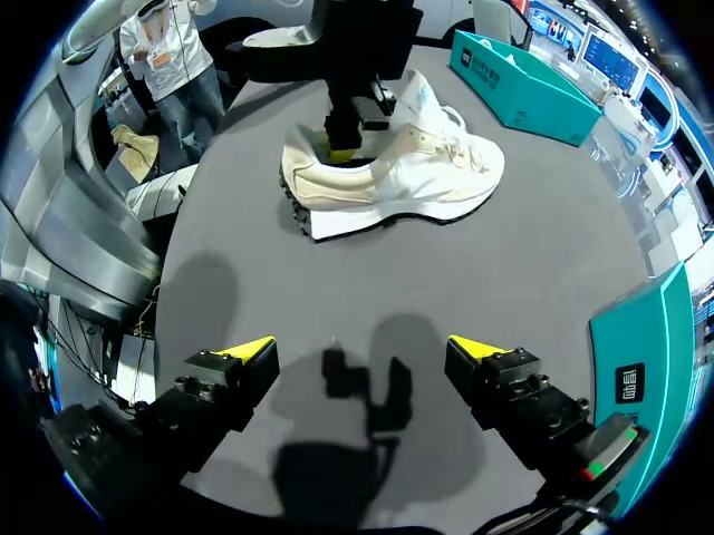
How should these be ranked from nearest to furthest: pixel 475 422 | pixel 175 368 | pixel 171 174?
1. pixel 475 422
2. pixel 175 368
3. pixel 171 174

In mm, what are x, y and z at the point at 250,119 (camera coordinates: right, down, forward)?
(-233, -286, 394)

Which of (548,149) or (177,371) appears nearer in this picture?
(177,371)

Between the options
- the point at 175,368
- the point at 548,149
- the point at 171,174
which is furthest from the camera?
the point at 171,174

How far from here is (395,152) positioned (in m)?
0.207

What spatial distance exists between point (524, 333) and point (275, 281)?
0.297 meters

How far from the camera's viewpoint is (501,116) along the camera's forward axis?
1.242ft

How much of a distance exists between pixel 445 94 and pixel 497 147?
276 millimetres

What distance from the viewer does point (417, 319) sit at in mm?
233

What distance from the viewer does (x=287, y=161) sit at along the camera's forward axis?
0.643 feet

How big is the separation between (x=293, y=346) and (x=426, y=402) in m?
0.146

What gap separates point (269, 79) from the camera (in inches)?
4.82

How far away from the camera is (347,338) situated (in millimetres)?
226

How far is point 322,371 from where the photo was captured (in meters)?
0.212

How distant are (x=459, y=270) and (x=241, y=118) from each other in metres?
0.508

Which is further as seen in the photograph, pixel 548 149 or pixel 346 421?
pixel 548 149

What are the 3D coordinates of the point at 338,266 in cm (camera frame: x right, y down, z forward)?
(-2.6, 1.1, 25.8)

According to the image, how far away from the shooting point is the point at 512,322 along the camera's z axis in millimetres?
225

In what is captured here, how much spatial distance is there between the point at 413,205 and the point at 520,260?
160 millimetres

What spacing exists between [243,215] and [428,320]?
10.51 inches

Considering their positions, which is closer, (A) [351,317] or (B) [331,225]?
(A) [351,317]

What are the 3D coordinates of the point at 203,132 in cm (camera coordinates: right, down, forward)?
(-93.0, -73.2, 101.6)

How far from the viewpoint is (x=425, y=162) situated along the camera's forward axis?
0.217 meters
